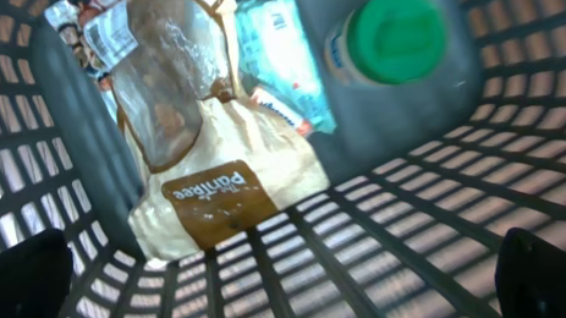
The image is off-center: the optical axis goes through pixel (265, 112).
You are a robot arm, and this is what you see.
Q: Express the green lid's location in a fingertip-centered frame whose axes match the camera (x right, y down, z forward). Units: centimetres.
A: (9.3, -8.9, 17.9)
Q: vector from the fingertips to the pale green packet, camera axes (x right, y down, z forward), in centimetres?
A: (1.0, -8.0, 22.8)
